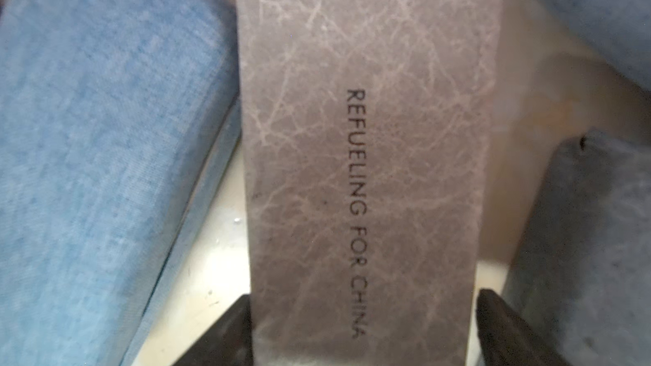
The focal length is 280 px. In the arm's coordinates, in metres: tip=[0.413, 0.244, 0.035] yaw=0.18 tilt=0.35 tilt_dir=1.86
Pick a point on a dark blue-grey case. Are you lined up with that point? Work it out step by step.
Dark blue-grey case: at (630, 277)
Where the gripper would land: (363, 317)
Offset right in the image ≈ 0.081 m
Offset up in the image ≈ 0.019 m
Image right, in the arm's axes = (cos(yaw), sin(yaw)) = (cos(0.18), sin(0.18)) = (0.984, 0.179)
Image up, in the arm's axes = (-sin(yaw), cos(yaw)) = (-0.179, 0.984)
Move = offset right · image right + offset up · image up = 0.081 · (0.984, 0.179) + 0.019 · (-0.179, 0.984) = (0.076, 0.033) m
New position = tip + move = (0.413, 0.244) + (0.076, 0.033) = (0.489, 0.277) m
Distance to move = √(0.076² + 0.033²) = 0.083 m
Lined up (within 0.02 m)? 0.083 ≥ 0.02, so no
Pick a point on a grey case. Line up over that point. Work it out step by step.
Grey case: at (364, 86)
Where the gripper would land: (363, 317)
Offset right in the image ≈ 0.000 m
Offset up in the image ≈ 0.070 m
Image right, in the arm's axes = (cos(yaw), sin(yaw)) = (cos(0.18), sin(0.18)) = (0.984, 0.179)
Image up, in the arm's axes = (-sin(yaw), cos(yaw)) = (-0.179, 0.984)
Move = offset right · image right + offset up · image up = 0.000 · (0.984, 0.179) + 0.070 · (-0.179, 0.984) = (-0.013, 0.069) m
New position = tip + move = (0.413, 0.244) + (-0.013, 0.069) = (0.400, 0.313) m
Distance to move = √((-0.013)² + 0.069²) = 0.070 m
Lined up to begin with (within 0.02 m)? 0.070 ≥ 0.02, so no
